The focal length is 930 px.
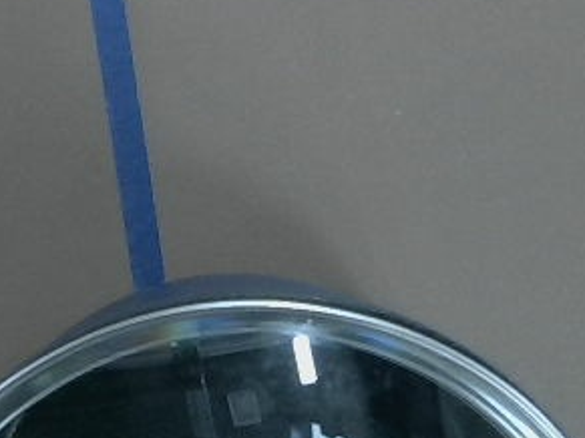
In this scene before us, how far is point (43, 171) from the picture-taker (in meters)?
0.273

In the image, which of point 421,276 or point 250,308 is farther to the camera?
point 421,276

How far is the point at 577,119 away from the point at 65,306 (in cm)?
16.5

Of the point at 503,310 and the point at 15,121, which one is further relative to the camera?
the point at 503,310

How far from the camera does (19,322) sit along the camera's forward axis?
27.4cm

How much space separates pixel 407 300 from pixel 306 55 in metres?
0.081

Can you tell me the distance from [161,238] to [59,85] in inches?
2.15

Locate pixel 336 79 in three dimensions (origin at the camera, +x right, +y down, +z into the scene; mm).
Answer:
(13, -42, 282)

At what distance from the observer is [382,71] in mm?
284

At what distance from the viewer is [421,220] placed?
0.288 meters

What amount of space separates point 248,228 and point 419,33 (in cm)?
7.8

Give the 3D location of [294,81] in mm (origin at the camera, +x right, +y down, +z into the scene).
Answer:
(0, -41, 281)

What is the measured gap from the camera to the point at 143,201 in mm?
277

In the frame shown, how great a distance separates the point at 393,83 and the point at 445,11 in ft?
0.087

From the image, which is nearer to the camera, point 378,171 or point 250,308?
point 250,308

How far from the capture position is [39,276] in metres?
0.274

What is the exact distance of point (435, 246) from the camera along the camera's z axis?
0.950 feet

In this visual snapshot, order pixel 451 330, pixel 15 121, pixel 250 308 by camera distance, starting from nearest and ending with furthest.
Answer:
1. pixel 250 308
2. pixel 15 121
3. pixel 451 330

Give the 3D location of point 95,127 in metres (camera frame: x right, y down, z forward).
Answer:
(-0.059, -0.027, 0.274)

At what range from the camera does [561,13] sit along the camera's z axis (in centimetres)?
29.0

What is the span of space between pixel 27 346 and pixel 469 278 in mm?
136

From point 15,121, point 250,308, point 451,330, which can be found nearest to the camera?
point 250,308

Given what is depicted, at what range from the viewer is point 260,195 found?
0.282 meters
